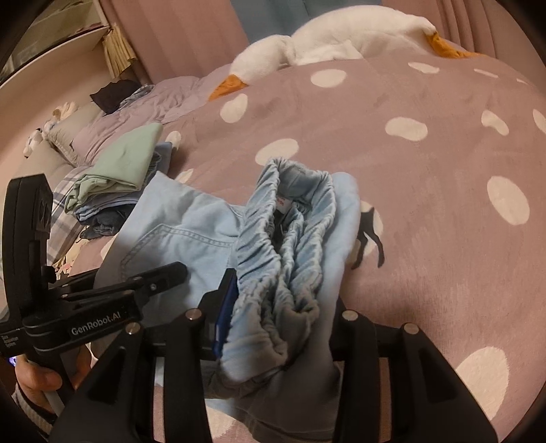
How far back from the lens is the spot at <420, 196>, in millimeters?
Approximately 156 mm
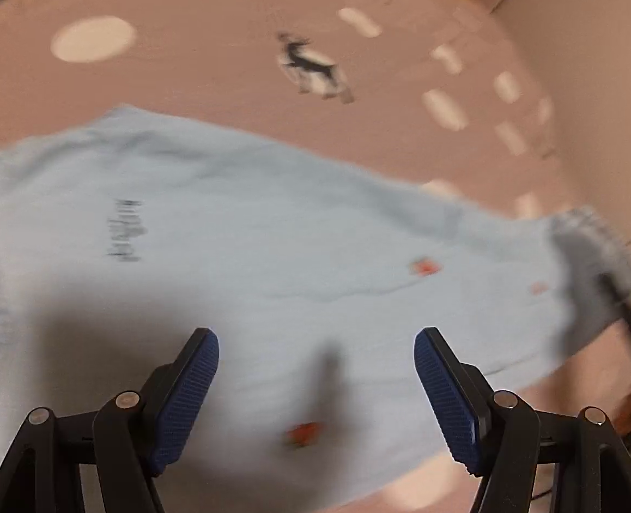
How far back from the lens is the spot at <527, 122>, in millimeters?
Approximately 495 mm
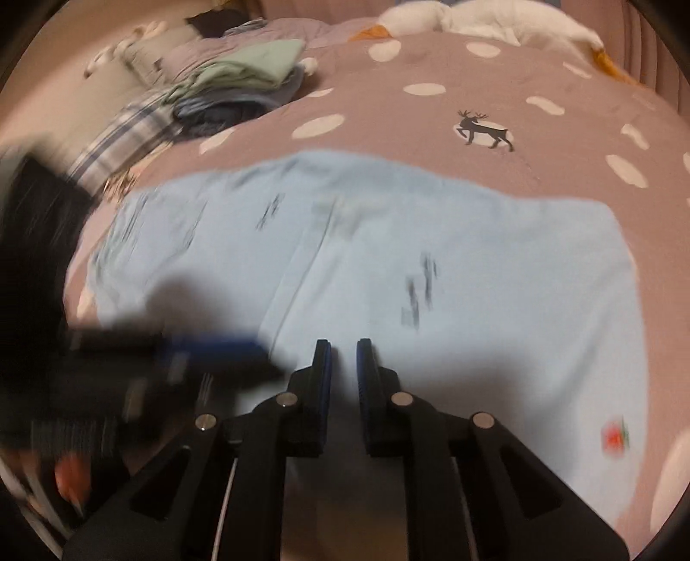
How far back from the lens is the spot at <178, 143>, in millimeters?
Approximately 447 mm
